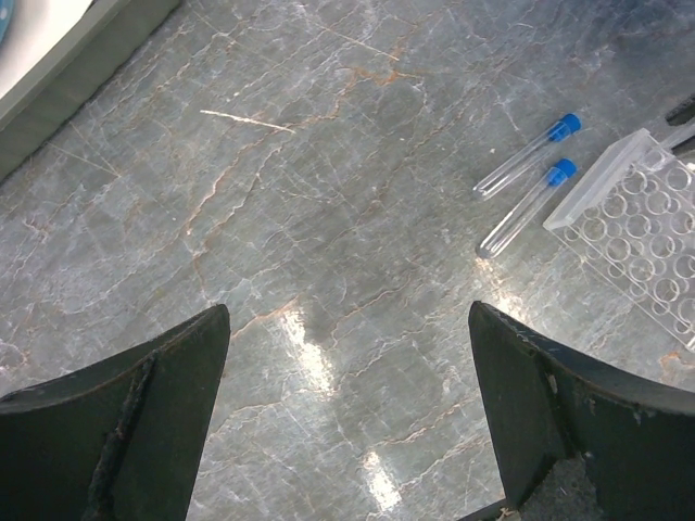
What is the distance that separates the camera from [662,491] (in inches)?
2.38

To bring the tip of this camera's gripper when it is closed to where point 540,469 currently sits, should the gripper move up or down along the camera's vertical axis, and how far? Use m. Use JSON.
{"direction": "down", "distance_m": 0.028}

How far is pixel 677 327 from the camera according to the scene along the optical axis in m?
0.284

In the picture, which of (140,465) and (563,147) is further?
(563,147)

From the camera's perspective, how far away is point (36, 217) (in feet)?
0.995

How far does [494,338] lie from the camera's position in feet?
0.404

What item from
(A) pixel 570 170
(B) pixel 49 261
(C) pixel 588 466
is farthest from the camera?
(B) pixel 49 261

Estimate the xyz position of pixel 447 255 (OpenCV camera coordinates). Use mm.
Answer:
(65, -4, 292)

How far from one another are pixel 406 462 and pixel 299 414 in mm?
80

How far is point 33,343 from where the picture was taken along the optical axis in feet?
0.985

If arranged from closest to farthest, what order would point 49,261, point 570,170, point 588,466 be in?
point 588,466 < point 570,170 < point 49,261

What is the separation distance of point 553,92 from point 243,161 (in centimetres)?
22.1

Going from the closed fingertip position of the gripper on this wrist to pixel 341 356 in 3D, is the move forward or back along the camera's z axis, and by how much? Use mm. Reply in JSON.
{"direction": "forward", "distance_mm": 143}

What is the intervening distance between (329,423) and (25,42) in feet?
1.049

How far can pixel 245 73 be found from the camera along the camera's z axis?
0.302 meters

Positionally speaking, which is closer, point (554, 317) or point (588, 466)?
point (588, 466)

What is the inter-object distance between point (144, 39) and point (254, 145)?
10.9 centimetres

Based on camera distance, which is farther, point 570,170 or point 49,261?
point 49,261

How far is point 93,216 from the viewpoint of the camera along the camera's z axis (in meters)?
0.302

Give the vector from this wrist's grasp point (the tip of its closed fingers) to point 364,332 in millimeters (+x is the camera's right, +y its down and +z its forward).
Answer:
(9, 30, 143)

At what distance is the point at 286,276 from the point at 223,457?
0.133 m

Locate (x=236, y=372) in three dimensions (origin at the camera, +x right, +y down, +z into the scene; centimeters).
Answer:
(-8.1, 7.7, 29.5)

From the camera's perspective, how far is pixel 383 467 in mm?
289

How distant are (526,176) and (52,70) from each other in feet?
0.989

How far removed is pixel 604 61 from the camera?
0.294m

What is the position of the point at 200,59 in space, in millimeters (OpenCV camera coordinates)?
(-110, -146, 303)

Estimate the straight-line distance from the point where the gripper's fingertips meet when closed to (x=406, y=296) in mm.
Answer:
148
